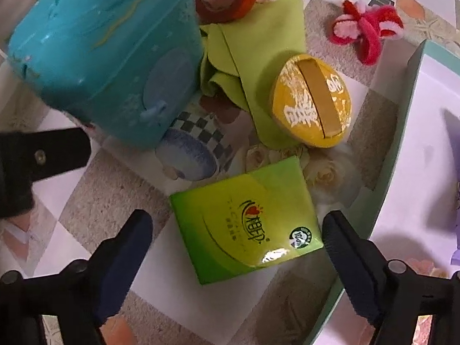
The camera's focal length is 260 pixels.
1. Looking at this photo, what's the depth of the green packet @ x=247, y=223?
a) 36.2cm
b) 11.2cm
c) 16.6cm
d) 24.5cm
b) 11.2cm
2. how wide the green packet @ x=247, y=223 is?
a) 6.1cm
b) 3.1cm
a) 6.1cm
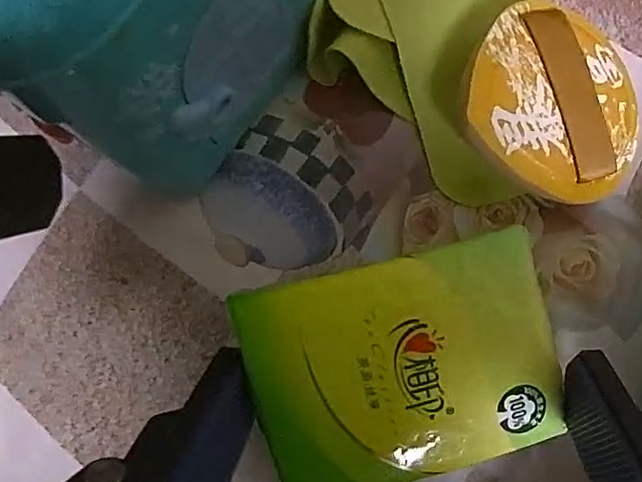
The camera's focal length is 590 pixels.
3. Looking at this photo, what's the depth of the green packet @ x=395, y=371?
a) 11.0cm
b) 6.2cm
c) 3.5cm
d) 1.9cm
a) 11.0cm
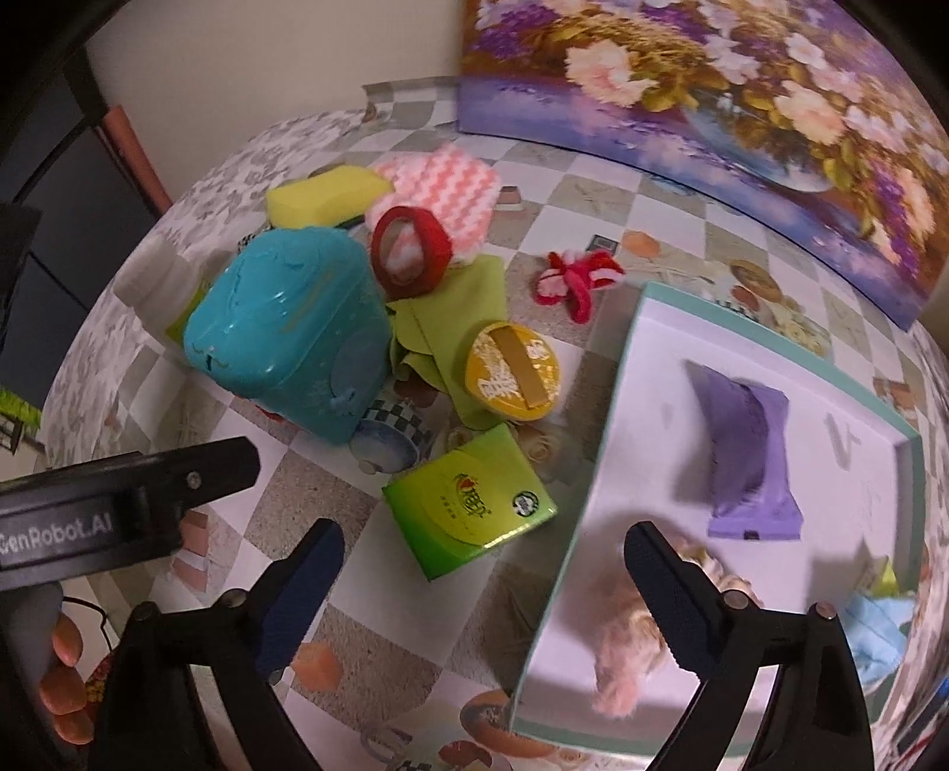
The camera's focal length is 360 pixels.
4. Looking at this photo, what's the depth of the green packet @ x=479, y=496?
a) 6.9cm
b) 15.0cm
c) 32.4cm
b) 15.0cm
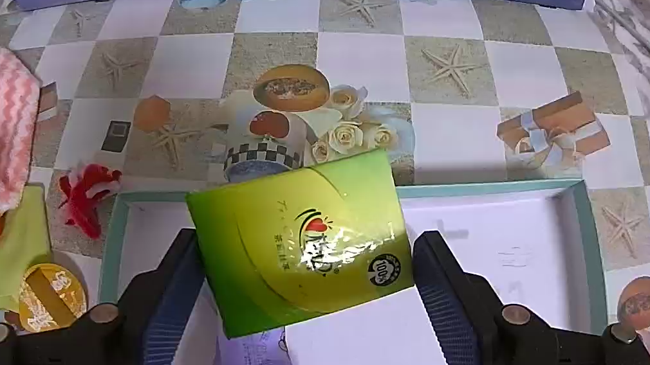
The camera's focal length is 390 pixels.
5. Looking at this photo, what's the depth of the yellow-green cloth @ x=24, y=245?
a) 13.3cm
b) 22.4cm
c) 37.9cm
b) 22.4cm
